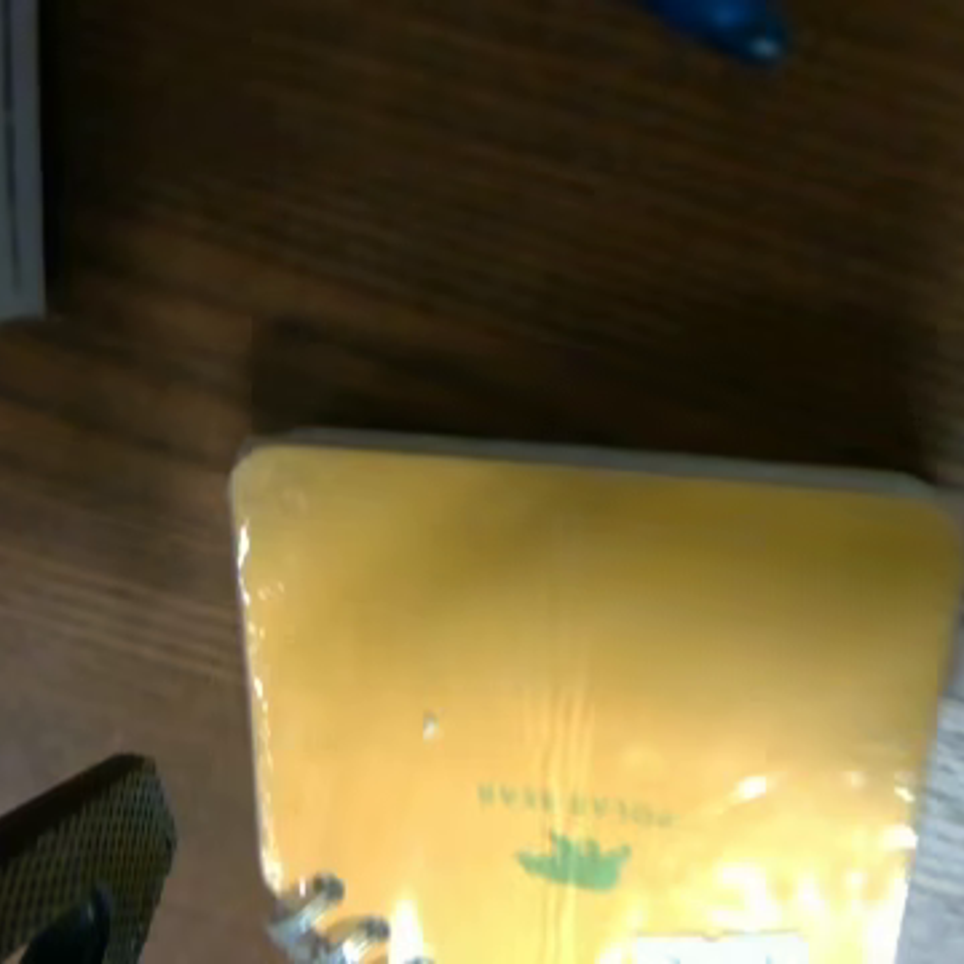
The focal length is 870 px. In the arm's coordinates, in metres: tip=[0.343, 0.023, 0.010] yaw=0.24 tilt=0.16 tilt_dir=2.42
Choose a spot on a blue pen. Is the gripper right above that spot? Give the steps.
Blue pen: pixel (745, 41)
Spot straight below the gripper: (592, 754)
Gap right in the picture: about 0.014 m
Gap up in the picture: about 0.078 m
Picture right, in the arm's axes = (cos(yaw), sin(yaw)) = (cos(0.24), sin(0.24)) = (0.971, 0.238)
Picture up, in the arm's axes = (-sin(yaw), cos(yaw)) = (-0.238, 0.971)
Move = gap right * picture right + gap up * picture up = 0.014 * (0.971, 0.238) + 0.078 * (-0.238, 0.971) = (-0.005, 0.079) m
Target = tip + move = (0.343, 0.023) + (-0.005, 0.079) = (0.338, 0.102) m
Distance to move = sqrt((-0.005)^2 + 0.079^2) = 0.079 m
Lined up (within 0.02 m)? 0.079 >= 0.02, so no
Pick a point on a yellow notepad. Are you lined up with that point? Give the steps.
Yellow notepad: pixel (598, 646)
Spot straight below the gripper: (592, 754)
Gap right in the picture: about 0.000 m
Gap up in the picture: about 0.014 m
Picture right, in the arm's axes = (cos(yaw), sin(yaw)) = (cos(0.24), sin(0.24)) = (0.971, 0.238)
Picture up, in the arm's axes = (-sin(yaw), cos(yaw)) = (-0.238, 0.971)
Move = gap right * picture right + gap up * picture up = 0.000 * (0.971, 0.238) + 0.014 * (-0.238, 0.971) = (-0.003, 0.014) m
Target = tip + move = (0.343, 0.023) + (-0.003, 0.014) = (0.340, 0.037) m
Distance to move = sqrt((-0.003)^2 + 0.014^2) = 0.014 m
Lined up (within 0.02 m)? 0.014 < 0.02, so yes
